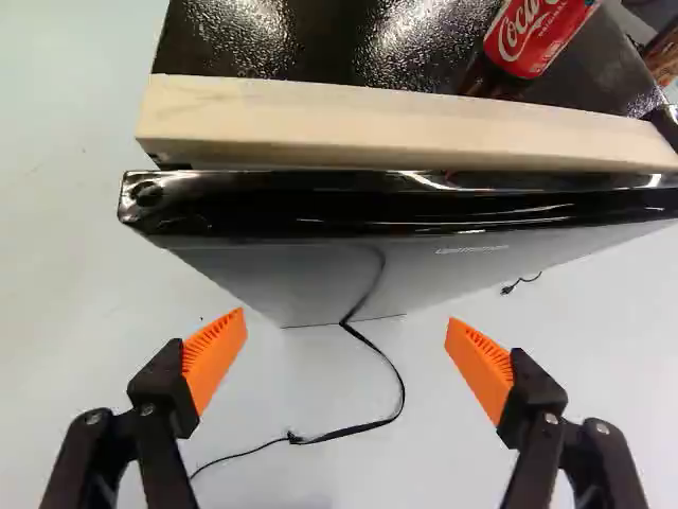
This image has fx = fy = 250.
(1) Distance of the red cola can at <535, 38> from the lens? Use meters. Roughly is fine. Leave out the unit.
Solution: 0.17
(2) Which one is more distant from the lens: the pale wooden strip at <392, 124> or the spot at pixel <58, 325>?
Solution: spot at pixel <58, 325>
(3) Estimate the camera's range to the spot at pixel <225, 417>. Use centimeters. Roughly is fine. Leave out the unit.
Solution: 77
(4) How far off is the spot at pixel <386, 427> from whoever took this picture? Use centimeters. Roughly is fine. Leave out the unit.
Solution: 85
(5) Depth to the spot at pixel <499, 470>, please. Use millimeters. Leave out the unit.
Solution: 864
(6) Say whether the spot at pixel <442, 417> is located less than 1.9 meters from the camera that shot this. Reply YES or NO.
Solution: YES
